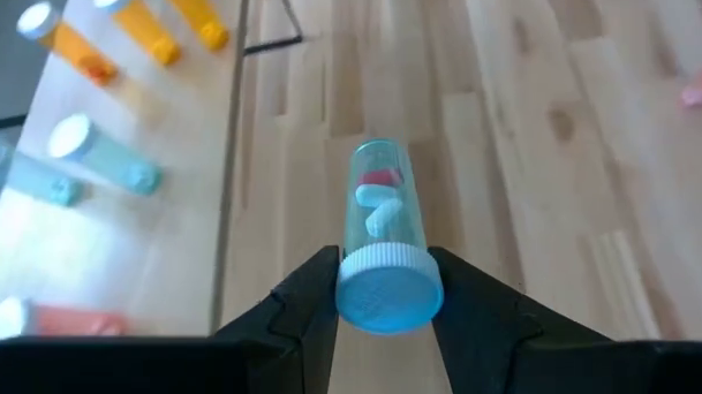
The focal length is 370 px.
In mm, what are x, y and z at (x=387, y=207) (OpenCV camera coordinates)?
(10, 3, 103)

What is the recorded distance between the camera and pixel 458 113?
390mm

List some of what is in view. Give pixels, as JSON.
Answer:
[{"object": "clear bottle", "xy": [378, 214]}]

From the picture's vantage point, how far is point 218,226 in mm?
236

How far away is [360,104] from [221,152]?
8.21 inches

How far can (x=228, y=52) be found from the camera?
0.961 ft

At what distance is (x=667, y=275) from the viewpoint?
11.43 inches

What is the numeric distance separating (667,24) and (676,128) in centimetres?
12.1

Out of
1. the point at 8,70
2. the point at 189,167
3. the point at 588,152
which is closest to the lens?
the point at 189,167

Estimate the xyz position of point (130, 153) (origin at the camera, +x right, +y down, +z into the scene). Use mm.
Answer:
(-141, -28, 239)

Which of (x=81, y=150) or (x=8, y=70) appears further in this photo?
(x=8, y=70)

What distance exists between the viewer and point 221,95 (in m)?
0.28

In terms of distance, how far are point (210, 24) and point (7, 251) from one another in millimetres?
222

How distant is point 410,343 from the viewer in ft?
1.04

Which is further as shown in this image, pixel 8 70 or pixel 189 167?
pixel 8 70

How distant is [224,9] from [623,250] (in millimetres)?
389

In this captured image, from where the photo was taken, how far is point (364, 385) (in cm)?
31.3

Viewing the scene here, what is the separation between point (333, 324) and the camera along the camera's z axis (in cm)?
8.7
